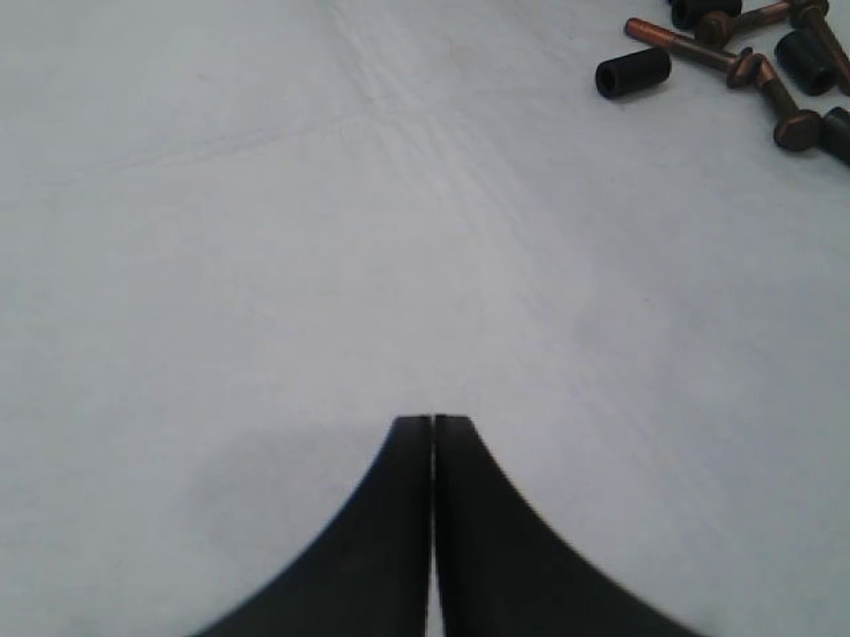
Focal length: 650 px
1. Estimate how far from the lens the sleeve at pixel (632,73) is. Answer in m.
Approximately 0.330 m.
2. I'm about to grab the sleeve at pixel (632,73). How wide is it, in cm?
Approximately 2.0 cm.
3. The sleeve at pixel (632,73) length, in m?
Approximately 0.039 m.
